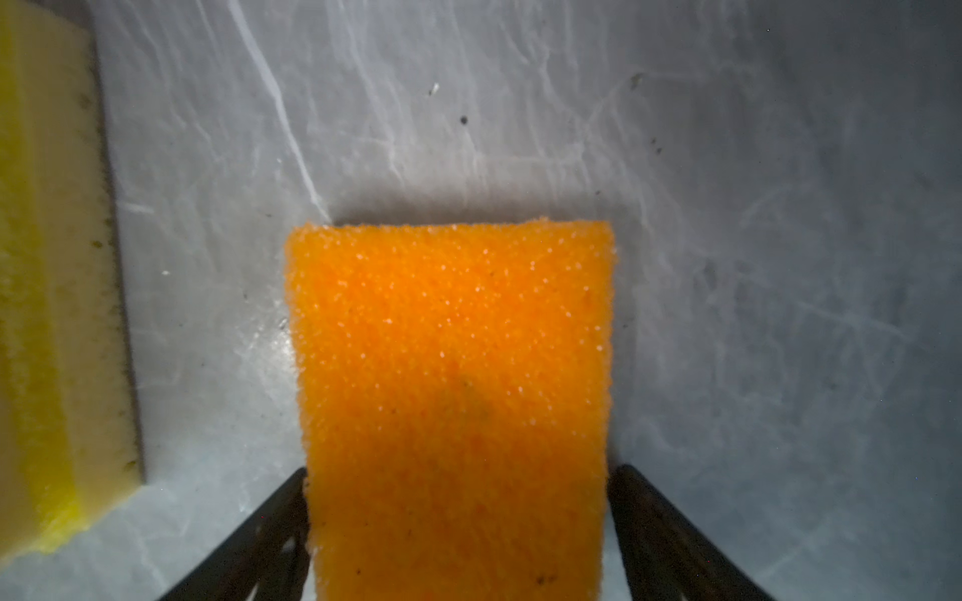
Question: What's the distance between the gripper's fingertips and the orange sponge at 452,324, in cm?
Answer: 5.1 centimetres

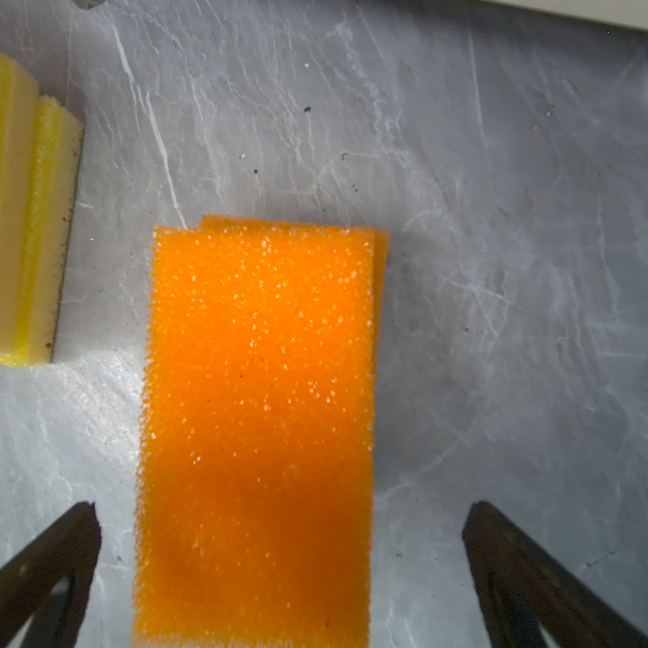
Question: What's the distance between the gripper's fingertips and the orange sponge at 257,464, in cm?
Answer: 1.7 centimetres

